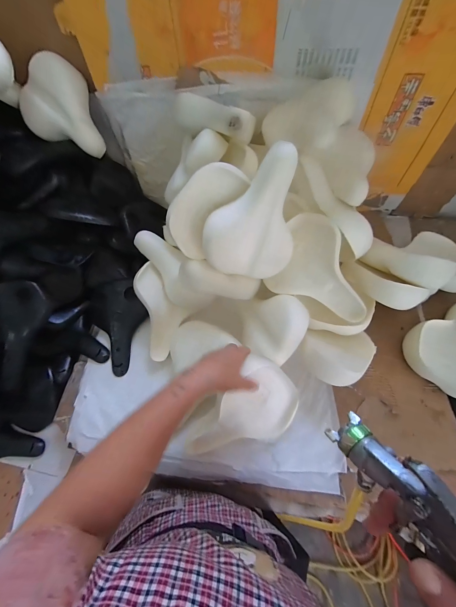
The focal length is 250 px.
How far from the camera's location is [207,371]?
386mm

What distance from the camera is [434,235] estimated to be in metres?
0.657

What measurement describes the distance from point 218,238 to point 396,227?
2.099ft

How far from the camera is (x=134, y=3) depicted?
525mm

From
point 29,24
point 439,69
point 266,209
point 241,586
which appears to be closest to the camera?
point 241,586

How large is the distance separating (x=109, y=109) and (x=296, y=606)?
0.976 metres

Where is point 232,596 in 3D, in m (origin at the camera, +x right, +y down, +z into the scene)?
(0.004, 0.241, 0.206)

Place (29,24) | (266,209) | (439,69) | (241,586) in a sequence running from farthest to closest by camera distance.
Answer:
(29,24) → (439,69) → (266,209) → (241,586)

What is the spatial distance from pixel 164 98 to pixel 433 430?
3.246 feet

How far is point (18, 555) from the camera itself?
0.199 meters

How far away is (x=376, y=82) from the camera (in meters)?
0.552

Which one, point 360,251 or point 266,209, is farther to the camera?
point 360,251

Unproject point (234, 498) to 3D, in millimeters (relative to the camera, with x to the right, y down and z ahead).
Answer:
(16, 483, 620)

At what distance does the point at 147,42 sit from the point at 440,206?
89.3 centimetres

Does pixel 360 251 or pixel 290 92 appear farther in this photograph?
pixel 290 92

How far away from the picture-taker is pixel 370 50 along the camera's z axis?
0.514 meters

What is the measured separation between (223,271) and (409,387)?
0.493 m

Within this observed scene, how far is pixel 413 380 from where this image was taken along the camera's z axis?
0.571 m

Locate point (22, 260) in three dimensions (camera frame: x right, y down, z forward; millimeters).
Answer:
(-460, -95, 560)

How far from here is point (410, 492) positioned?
6.68 inches

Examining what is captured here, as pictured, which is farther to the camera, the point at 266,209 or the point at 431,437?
the point at 431,437

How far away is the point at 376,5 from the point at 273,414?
2.624 feet

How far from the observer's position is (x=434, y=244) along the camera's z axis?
2.143 feet
